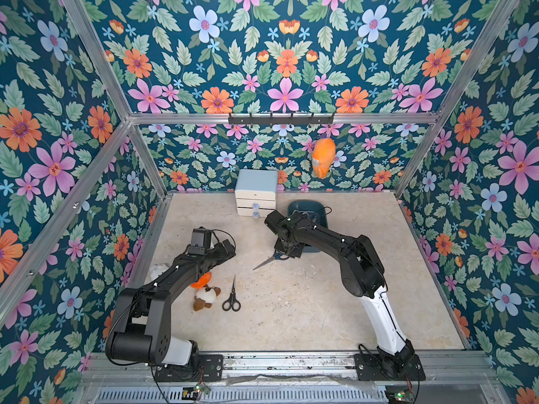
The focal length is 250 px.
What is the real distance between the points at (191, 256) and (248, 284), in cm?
31.9
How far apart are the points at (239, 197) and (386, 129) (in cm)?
67.1
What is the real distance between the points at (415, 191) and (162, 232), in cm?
116.1
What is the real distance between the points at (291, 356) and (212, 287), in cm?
35.8
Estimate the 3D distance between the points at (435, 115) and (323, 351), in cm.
94.3
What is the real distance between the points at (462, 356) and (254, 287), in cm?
70.5
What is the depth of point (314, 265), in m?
0.97
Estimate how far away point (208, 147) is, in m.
1.08
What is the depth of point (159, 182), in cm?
119.8
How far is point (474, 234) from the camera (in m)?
0.82
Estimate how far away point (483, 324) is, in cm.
78.5
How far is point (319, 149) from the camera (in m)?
0.99
